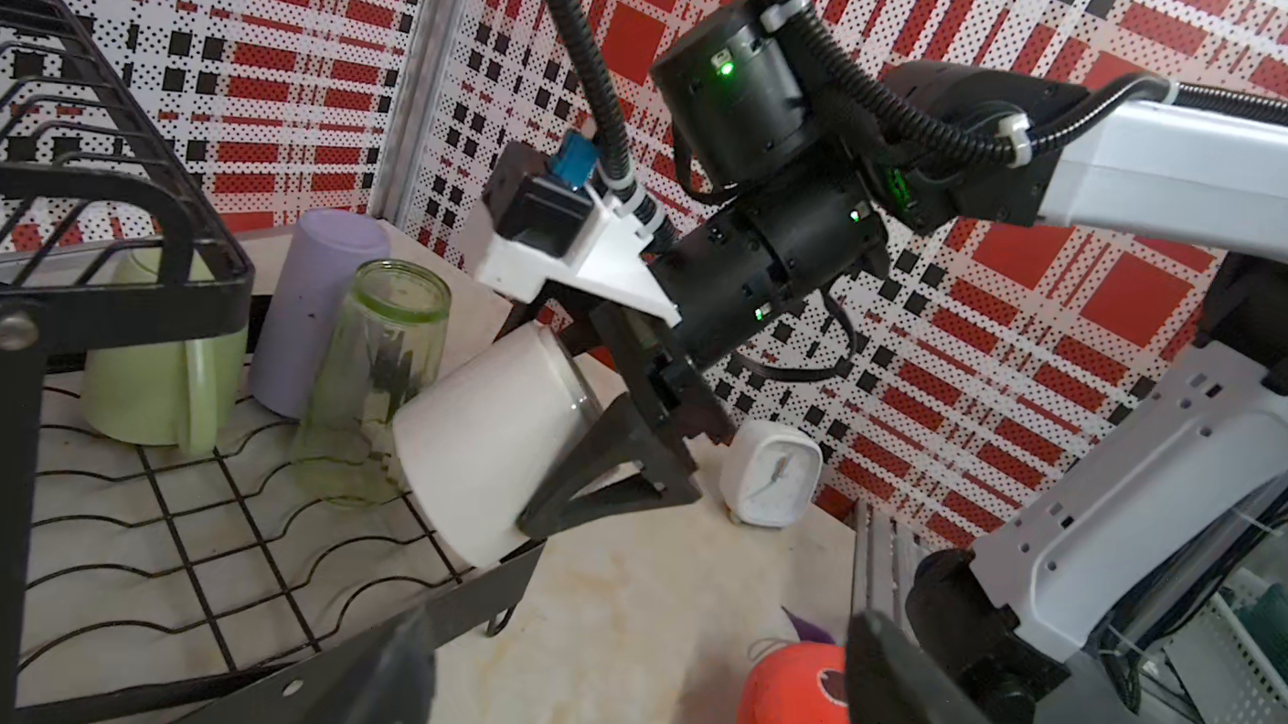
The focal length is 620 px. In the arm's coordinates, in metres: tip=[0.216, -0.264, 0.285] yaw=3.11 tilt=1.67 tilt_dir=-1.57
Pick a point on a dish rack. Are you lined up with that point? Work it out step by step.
Dish rack: pixel (2, 515)
Going straight down, the gripper lands: below the image
Gap right in the image ≈ -0.140 m
Gap up in the image ≈ 0.056 m
Image right, in the arm's axes = (cos(yaw), sin(yaw)) = (cos(3.11), sin(3.11)) = (-1.000, 0.032)
Image up, in the arm's axes = (-sin(yaw), cos(yaw)) = (-0.032, -1.000)
Move = gap right × image right + gap up × image up = -0.140 × (-1.000, 0.032) + 0.056 × (-0.032, -1.000) = (0.138, -0.060) m
Goal = tip + move = (0.216, -0.264) + (0.138, -0.060) = (0.354, -0.324) m
Distance to move = √(0.138² + (-0.060)²) = 0.150 m
Lined up (within 0.02 m)? 0.150 ≥ 0.02, so no
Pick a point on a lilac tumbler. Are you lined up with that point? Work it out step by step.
Lilac tumbler: pixel (317, 306)
Going straight down, the gripper lands: below the image
Gap right in the image ≈ -0.175 m
Gap up in the image ≈ 0.330 m
Image right, in the arm's axes = (cos(yaw), sin(yaw)) = (cos(3.11), sin(3.11)) = (-1.000, 0.032)
Image up, in the arm's axes = (-sin(yaw), cos(yaw)) = (-0.032, -1.000)
Move = gap right × image right + gap up × image up = -0.175 × (-1.000, 0.032) + 0.330 × (-0.032, -1.000) = (0.164, -0.336) m
Goal = tip + move = (0.216, -0.264) + (0.164, -0.336) = (0.380, -0.600) m
Distance to move = √(0.164² + (-0.336)²) = 0.374 m
Lined up (within 0.02 m)? 0.374 ≥ 0.02, so no
